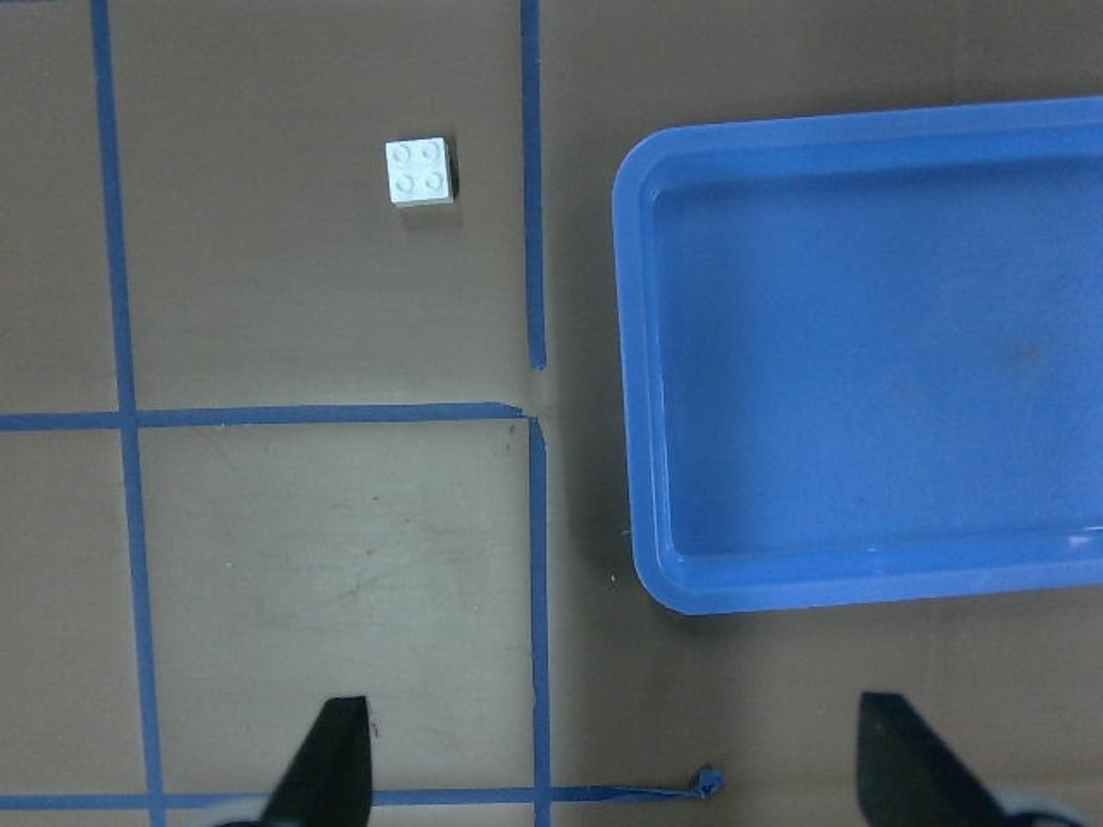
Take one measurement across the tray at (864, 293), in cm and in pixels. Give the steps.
Actual size ≈ 26.6 cm
Edge pixels: (855, 114), (884, 601)
Size in the image = √((884 − 855)² + (601 − 114)²) = 488 px
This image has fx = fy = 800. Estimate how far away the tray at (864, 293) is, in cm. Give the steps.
Depth = focal length × actual size / size in the image = 800 × 26.6 / 488 = 43.6 cm
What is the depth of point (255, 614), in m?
0.481
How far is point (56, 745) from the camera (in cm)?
48.8
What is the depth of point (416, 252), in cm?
46.0
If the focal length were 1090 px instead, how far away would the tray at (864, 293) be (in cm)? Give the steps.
Depth = focal length × actual size / size in the image = 1090 × 26.6 / 488 = 59.4 cm
